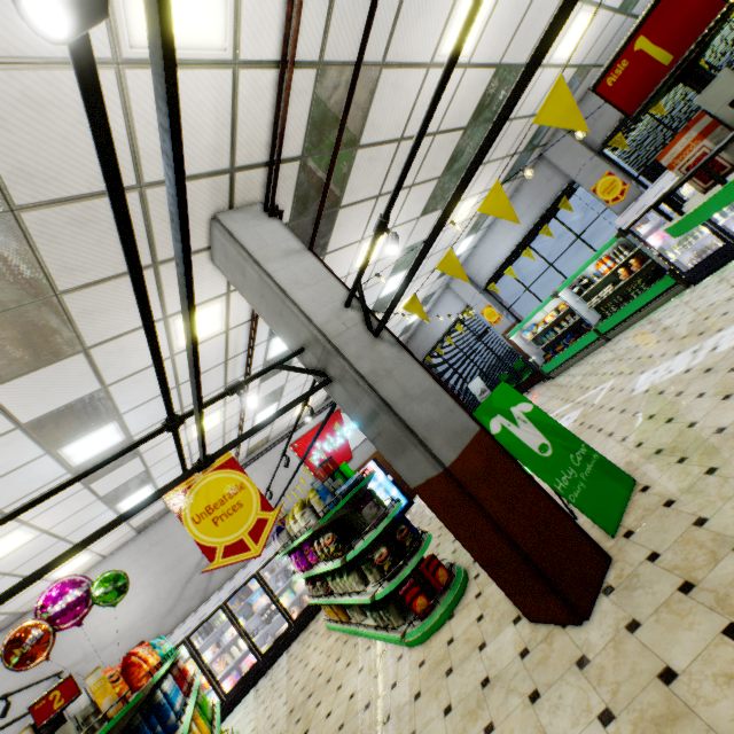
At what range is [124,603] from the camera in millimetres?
9672

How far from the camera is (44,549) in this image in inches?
277

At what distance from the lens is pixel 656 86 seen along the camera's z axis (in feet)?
4.31

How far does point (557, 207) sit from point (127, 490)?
12778 mm

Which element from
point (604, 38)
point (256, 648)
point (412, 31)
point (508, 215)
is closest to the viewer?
point (508, 215)

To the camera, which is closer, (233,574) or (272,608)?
(272,608)

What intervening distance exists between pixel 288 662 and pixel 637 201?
43.4ft

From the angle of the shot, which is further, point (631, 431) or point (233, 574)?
point (233, 574)

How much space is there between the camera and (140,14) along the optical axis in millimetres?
2293

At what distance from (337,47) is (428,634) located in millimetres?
6450

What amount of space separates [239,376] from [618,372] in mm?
7645

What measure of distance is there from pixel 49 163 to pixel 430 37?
4.01 meters

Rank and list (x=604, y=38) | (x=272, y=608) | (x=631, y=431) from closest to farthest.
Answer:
(x=631, y=431), (x=604, y=38), (x=272, y=608)

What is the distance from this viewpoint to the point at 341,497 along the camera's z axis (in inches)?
201

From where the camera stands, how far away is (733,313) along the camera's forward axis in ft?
18.2

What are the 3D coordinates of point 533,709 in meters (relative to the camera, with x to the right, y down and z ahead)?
(1.18, 2.43, 2.61)

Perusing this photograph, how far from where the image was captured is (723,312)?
5871 mm

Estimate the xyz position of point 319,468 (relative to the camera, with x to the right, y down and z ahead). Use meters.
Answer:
(-0.70, 1.48, 5.36)

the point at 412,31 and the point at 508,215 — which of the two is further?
the point at 412,31

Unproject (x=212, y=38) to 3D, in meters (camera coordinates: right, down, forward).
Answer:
(-1.12, -2.38, 2.66)

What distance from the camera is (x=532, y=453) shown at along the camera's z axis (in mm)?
3885

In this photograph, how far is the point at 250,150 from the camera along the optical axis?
359 centimetres

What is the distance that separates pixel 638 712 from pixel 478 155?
3.35 metres
